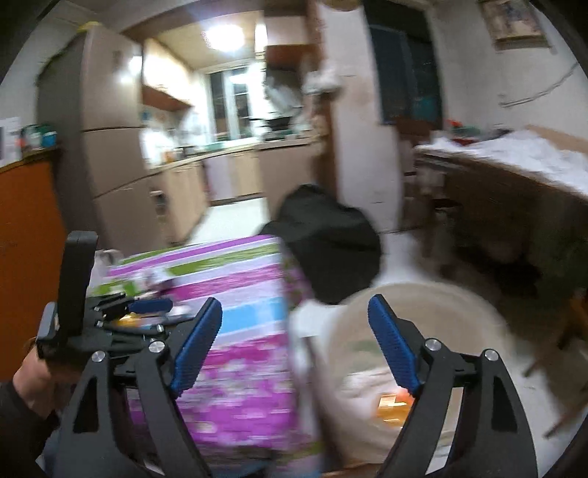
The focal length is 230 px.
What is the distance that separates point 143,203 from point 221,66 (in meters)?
3.022

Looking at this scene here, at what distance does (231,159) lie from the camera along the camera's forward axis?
2.978 metres

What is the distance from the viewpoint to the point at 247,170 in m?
3.075

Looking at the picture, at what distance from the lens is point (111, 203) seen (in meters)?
0.857

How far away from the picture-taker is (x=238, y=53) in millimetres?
2386

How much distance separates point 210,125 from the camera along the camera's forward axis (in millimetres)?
3129

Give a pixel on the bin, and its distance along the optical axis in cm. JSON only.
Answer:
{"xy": [341, 331], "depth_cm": 30.8}

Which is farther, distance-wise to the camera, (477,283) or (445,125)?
(445,125)

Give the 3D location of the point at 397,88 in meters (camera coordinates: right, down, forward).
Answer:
(0.799, -1.220, 1.339)

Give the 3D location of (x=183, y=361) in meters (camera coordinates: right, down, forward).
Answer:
(-0.043, 0.044, 0.069)

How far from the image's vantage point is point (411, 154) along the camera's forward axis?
1.485 m

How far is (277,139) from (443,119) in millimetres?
1654

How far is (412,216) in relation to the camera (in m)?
1.713

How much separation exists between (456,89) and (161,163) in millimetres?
3472

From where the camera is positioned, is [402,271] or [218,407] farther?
[402,271]

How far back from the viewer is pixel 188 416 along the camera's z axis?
20.4 centimetres

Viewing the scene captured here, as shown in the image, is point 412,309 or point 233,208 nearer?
point 412,309

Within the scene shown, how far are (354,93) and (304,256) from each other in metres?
1.177
